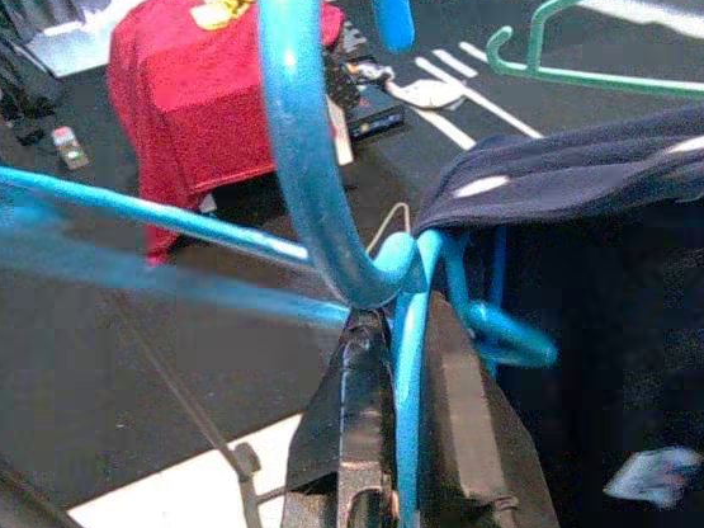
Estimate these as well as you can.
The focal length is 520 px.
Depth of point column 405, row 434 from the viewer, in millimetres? Roughly 73 millimetres.
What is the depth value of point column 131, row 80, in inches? Roughly 50.7 inches.
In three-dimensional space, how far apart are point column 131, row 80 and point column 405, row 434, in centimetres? Roughly 142.2 centimetres.
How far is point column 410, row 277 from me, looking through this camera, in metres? Roughly 0.082 metres.
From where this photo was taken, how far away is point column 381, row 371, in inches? Roughly 2.9 inches.
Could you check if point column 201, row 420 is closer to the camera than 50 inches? Yes.
